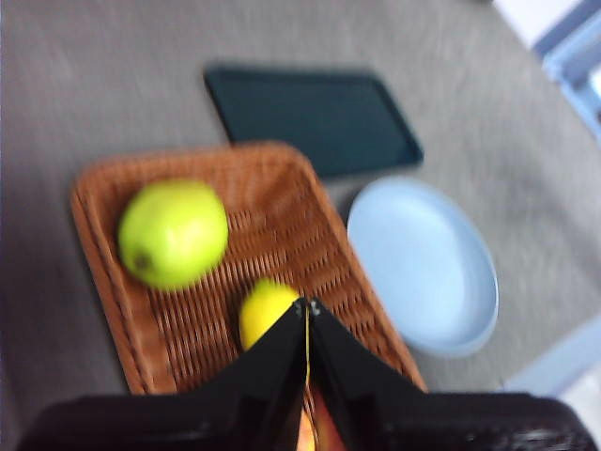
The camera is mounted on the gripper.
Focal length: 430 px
Is the lemon sitting left or right of the fingertips?
=> left
What is the projected distance from the fingertips to the lemon along the approach direction, in centimeters? Round it.
=> 15 cm
